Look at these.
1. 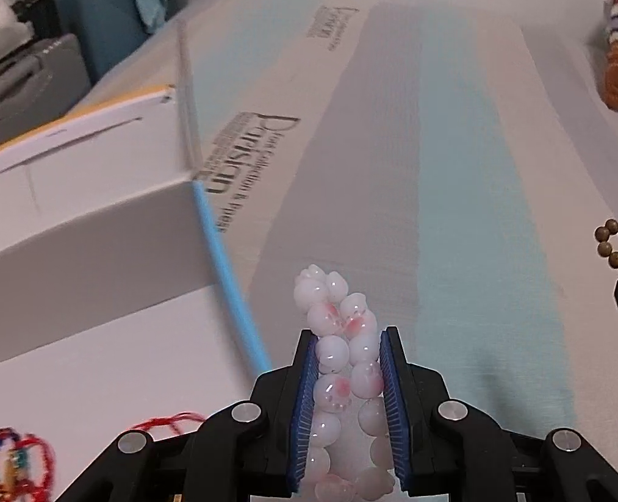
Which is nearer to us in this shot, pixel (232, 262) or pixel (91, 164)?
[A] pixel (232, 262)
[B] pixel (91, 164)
[A] pixel (232, 262)
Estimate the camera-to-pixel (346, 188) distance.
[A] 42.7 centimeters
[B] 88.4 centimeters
[A] 42.7 centimeters
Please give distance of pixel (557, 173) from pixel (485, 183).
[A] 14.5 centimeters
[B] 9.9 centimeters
[A] 14.5 centimeters
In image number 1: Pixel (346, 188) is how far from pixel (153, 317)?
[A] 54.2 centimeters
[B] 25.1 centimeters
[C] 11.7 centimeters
[B] 25.1 centimeters
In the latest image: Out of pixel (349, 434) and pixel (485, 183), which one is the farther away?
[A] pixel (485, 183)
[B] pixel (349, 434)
[A] pixel (485, 183)
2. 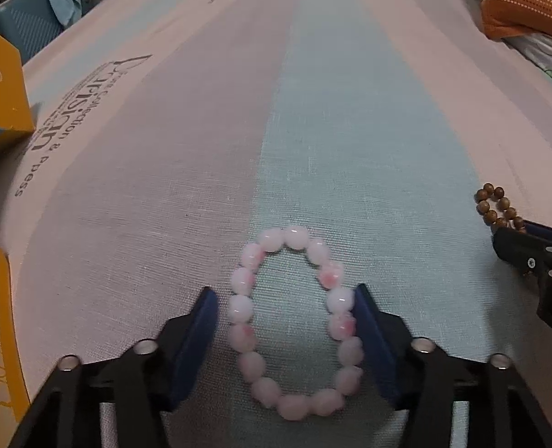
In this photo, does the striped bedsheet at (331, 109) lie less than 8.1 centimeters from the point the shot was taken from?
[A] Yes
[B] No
[B] No
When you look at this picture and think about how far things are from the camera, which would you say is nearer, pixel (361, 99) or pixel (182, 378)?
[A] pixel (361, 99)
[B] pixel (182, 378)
[B] pixel (182, 378)
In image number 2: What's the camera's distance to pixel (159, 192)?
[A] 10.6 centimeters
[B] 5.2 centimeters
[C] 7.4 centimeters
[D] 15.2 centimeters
[D] 15.2 centimeters
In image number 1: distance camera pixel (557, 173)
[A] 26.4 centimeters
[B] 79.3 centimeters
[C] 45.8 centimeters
[C] 45.8 centimeters
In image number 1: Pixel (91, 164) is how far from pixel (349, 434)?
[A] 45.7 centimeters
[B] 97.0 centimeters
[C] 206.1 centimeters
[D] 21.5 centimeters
[A] 45.7 centimeters
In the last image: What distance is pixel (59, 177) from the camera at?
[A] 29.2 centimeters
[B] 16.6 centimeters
[B] 16.6 centimeters
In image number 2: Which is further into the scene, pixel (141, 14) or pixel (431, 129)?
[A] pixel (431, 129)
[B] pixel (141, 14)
[B] pixel (141, 14)
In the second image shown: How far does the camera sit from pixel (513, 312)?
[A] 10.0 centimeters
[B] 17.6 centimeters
[A] 10.0 centimeters
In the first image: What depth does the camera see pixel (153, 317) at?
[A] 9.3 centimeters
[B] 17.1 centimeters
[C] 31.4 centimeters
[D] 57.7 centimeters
[C] 31.4 centimeters
